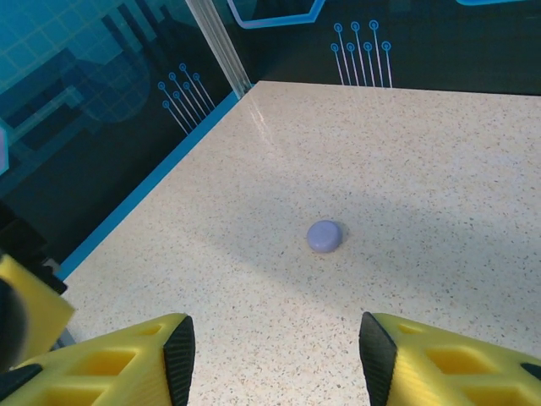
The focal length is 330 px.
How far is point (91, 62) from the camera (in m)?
0.659
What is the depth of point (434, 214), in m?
0.442
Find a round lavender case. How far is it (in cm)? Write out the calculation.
Location: (325, 236)
Opposite edges: (307, 236), (343, 236)
Size in pixels = 343 - 307 = 36 px
True size ≈ 5.1 cm
Depth = focal length * true size / size in pixels = 330 * 5.1 / 36 = 46.7 cm
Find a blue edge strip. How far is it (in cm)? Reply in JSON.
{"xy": [153, 179], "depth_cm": 78.6}
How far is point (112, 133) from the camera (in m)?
0.725
